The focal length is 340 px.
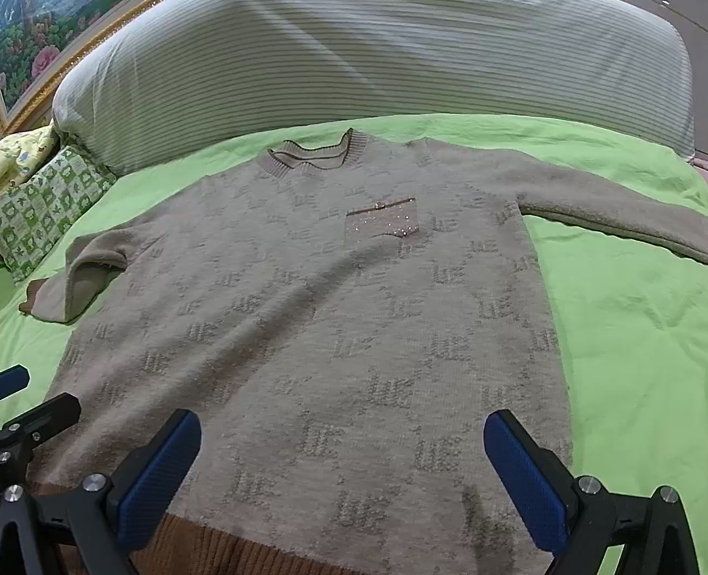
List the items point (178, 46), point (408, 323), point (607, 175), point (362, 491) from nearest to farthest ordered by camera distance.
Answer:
point (362, 491) → point (408, 323) → point (607, 175) → point (178, 46)

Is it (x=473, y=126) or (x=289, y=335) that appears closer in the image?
(x=289, y=335)

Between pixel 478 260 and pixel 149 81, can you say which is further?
pixel 149 81

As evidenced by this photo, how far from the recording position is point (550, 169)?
0.33 metres

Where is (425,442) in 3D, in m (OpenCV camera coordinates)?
(0.033, 0.068, 0.138)

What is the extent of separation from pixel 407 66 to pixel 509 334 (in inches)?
17.02

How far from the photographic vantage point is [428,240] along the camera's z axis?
255 mm

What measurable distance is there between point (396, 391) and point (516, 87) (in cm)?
51.0

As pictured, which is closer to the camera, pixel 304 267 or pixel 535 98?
pixel 304 267

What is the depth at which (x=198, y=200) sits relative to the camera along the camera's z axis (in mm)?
415

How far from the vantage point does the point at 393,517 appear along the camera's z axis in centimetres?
11.4

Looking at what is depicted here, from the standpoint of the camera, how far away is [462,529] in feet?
0.34

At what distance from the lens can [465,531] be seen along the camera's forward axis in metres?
0.10

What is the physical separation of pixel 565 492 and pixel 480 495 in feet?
0.22

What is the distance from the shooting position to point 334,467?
0.443ft

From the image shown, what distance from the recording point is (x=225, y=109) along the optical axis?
0.50 meters

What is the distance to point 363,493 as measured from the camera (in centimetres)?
12.4

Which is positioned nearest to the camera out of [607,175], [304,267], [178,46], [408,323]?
[408,323]

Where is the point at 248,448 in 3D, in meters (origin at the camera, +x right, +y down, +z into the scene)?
(-0.051, 0.078, 0.146)

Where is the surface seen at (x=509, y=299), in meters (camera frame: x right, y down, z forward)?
(0.097, 0.006, 0.196)

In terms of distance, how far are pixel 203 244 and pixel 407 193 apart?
20.8 cm

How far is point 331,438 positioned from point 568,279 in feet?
0.64

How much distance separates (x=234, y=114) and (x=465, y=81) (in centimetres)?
37.6
